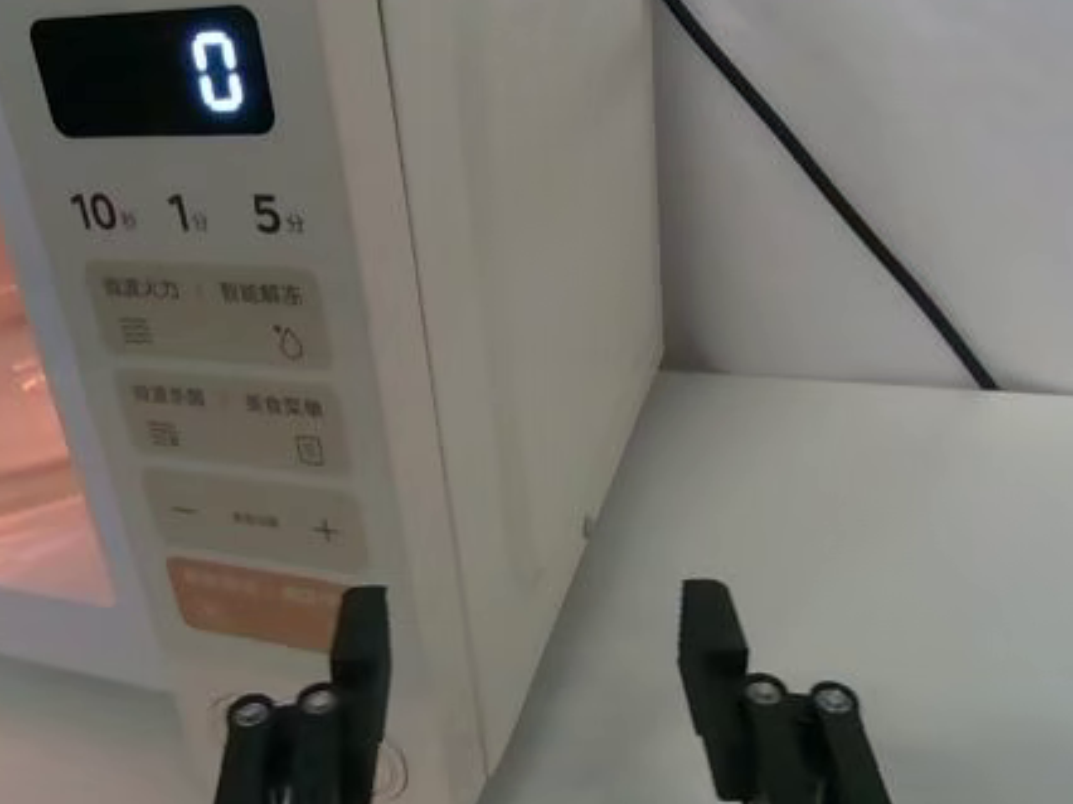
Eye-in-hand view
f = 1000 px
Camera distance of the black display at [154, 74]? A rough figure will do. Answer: 19 centimetres.
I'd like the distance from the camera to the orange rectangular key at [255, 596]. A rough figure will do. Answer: 24 centimetres.
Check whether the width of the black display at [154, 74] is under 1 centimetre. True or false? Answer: False.
